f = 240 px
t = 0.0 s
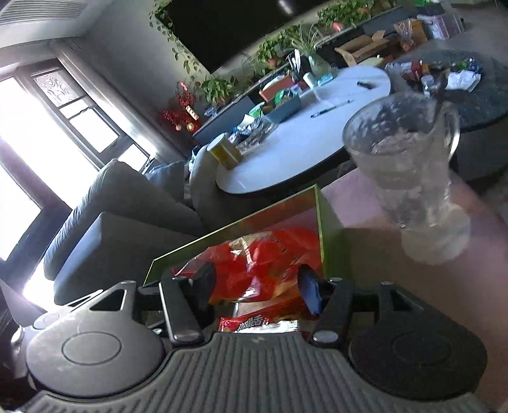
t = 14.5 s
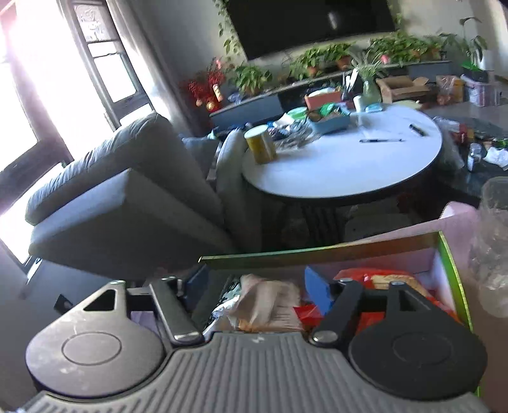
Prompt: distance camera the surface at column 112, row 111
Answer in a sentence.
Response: The depth is 140.2 cm.

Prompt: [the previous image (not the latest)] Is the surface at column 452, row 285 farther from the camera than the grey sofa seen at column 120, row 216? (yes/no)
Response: no

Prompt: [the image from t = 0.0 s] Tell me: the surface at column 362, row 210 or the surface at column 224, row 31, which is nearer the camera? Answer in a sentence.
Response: The surface at column 362, row 210 is closest.

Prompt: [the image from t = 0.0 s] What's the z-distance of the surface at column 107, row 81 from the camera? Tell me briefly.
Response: About 172.7 cm.

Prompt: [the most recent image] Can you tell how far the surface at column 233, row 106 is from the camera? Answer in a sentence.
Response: The surface at column 233, row 106 sits about 203.2 cm away.

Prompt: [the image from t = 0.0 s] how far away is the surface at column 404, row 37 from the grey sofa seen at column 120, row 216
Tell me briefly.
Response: Estimated: 252.6 cm.

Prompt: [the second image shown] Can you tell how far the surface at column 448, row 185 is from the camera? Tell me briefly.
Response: Maybe 51.9 cm.

